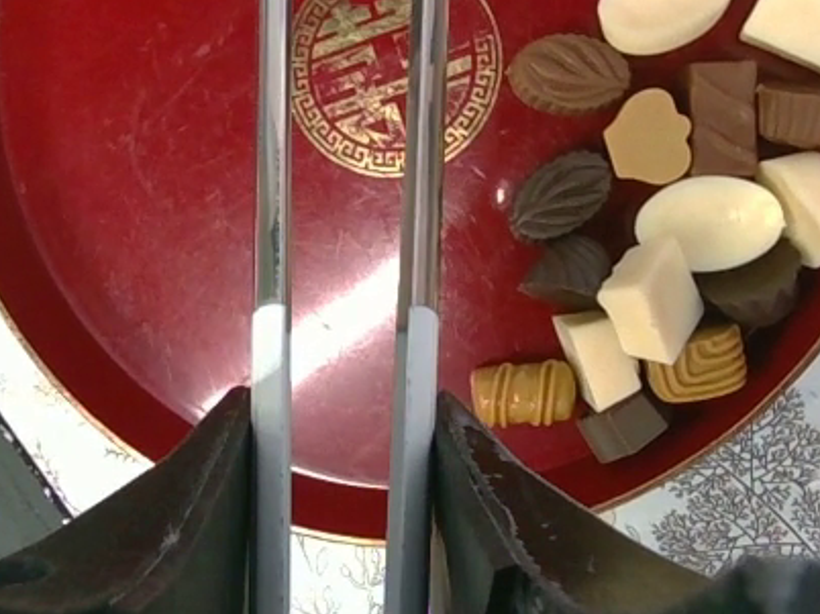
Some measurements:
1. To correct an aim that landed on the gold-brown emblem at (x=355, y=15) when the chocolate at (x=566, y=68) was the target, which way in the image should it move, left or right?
Right.
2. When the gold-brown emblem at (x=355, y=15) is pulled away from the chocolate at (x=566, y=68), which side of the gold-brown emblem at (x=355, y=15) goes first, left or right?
Left.
